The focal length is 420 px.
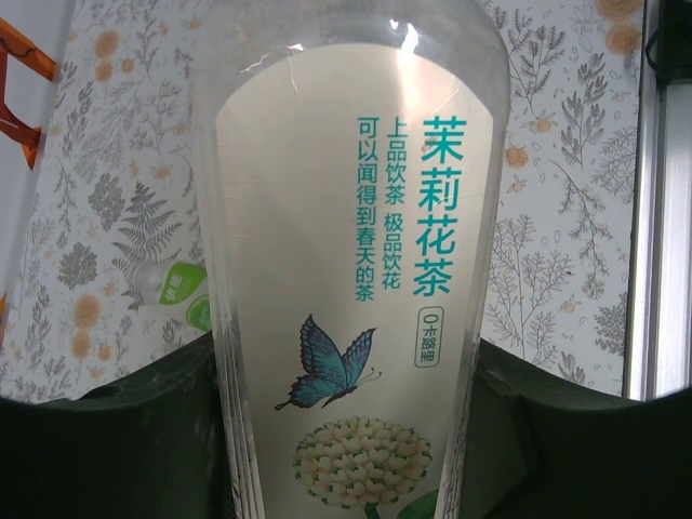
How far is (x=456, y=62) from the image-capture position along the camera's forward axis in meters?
0.065

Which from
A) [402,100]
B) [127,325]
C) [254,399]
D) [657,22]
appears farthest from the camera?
[127,325]

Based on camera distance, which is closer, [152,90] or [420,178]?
[420,178]

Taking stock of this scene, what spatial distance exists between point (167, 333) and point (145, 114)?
27.9 cm

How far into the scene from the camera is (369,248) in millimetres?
74

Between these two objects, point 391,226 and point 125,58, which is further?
point 125,58

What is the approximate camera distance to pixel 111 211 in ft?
1.728

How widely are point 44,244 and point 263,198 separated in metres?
0.610

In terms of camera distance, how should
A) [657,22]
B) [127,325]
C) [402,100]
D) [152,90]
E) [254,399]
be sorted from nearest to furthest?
[402,100] → [254,399] → [657,22] → [127,325] → [152,90]

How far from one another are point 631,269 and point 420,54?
1.254 ft

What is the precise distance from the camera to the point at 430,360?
0.084m

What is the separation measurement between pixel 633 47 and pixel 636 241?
0.595 feet

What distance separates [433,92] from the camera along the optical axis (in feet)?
0.212

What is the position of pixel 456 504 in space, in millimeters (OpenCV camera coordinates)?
(28, 59, 102)

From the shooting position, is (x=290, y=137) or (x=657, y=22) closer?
(x=290, y=137)

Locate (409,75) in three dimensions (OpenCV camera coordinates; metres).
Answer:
(0.010, -0.028, 0.064)

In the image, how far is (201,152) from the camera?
0.073m

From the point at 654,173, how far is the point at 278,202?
0.414 meters

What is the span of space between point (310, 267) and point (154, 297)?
1.540 feet

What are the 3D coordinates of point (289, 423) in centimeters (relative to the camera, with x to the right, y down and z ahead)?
(-1.1, 3.4, 8.7)

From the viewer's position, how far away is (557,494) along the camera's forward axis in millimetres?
60

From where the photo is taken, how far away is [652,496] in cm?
4.4

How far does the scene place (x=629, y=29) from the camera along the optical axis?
1.270ft
